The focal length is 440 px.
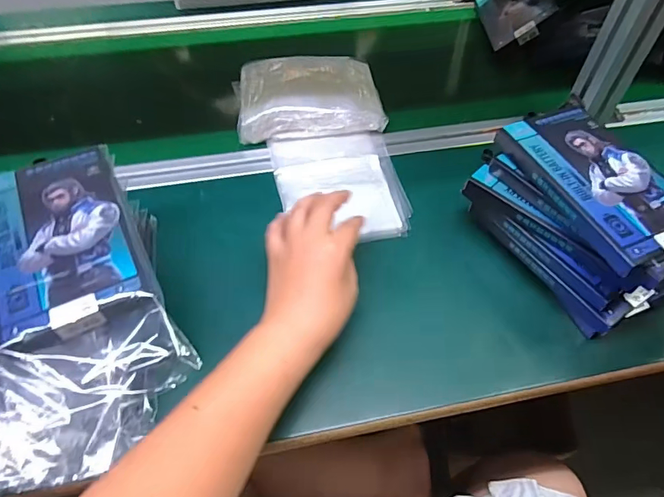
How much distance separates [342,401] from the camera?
1.460 ft

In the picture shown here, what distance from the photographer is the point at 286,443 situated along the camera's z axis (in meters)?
0.34

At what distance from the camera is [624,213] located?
0.34 metres

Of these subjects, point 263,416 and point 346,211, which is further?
point 346,211

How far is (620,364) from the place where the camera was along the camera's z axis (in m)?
0.39

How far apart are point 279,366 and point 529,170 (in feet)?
0.88

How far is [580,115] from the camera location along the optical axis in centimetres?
41.6

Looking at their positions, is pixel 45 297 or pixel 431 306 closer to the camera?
pixel 45 297

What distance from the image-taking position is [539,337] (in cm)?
43.2

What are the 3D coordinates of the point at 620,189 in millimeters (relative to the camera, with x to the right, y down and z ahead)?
(235, -48, 355)

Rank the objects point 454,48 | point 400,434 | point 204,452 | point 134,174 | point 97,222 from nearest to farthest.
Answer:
point 204,452 < point 97,222 < point 134,174 < point 400,434 < point 454,48

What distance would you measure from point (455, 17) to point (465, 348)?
60.8cm

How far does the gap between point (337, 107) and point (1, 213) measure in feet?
1.13

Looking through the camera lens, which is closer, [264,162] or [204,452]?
[204,452]

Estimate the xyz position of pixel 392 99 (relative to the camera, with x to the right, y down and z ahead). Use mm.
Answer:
(129, -316, 939)

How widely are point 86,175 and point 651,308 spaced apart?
1.654 feet

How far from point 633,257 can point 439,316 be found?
19.1cm

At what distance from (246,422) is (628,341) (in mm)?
342

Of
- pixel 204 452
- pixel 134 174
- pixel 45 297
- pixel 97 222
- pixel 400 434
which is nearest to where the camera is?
pixel 204 452

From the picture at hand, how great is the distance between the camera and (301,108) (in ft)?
1.70

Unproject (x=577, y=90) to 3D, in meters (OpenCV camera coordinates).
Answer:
(0.304, -0.197, 0.541)

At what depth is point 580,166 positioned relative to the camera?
370 mm

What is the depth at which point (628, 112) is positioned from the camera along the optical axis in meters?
0.60
